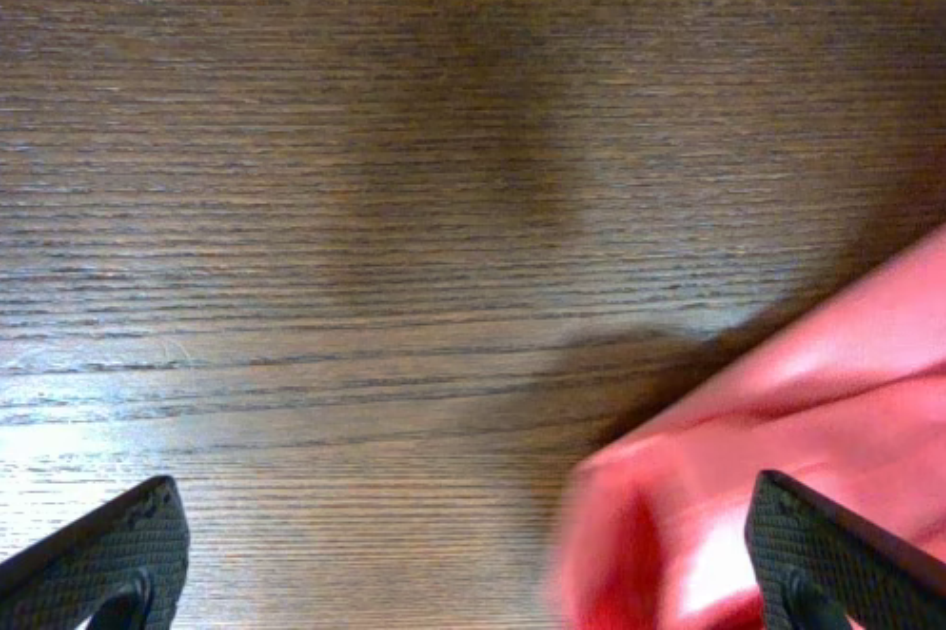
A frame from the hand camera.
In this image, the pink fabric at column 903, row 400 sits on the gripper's right.
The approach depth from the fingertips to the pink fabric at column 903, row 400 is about 0.041 meters.
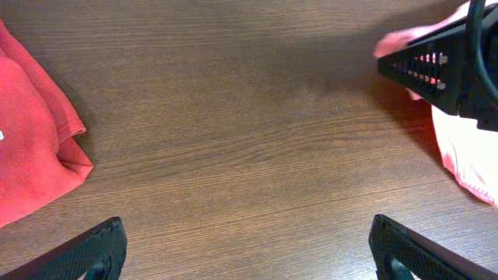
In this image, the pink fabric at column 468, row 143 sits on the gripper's right.
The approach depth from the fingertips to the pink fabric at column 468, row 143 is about 0.244 meters.
